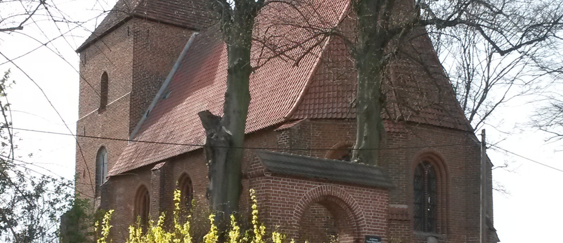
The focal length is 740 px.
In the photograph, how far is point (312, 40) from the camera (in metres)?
20.5

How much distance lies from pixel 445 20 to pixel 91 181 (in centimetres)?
1298

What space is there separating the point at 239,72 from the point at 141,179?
10.7 m

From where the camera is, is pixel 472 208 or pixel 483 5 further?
pixel 472 208

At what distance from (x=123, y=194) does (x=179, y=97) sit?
3855mm

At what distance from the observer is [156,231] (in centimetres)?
1257

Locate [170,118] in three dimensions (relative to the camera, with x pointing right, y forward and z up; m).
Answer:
(-3.63, 24.17, 0.09)

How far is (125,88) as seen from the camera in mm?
26953

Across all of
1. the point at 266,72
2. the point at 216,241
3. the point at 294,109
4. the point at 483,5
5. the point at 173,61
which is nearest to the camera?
the point at 216,241

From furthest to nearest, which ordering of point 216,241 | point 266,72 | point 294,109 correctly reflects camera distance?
1. point 266,72
2. point 294,109
3. point 216,241

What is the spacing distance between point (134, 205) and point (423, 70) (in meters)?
11.5

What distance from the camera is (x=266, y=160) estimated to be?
41.5ft

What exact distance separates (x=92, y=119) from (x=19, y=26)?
26932mm

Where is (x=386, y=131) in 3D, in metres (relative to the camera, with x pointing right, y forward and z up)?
(2.56, 18.03, -0.24)

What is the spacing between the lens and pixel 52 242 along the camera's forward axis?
6059 millimetres

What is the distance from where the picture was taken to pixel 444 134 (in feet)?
63.7

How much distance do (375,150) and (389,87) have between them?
3.10 metres

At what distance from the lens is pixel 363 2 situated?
1556 cm

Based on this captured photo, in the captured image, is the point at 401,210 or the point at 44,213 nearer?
the point at 44,213

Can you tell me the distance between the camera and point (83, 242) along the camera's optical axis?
802 inches

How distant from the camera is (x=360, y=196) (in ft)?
43.5

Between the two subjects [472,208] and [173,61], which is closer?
[472,208]

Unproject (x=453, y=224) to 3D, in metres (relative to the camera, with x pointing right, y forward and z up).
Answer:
(4.47, 19.11, -2.69)
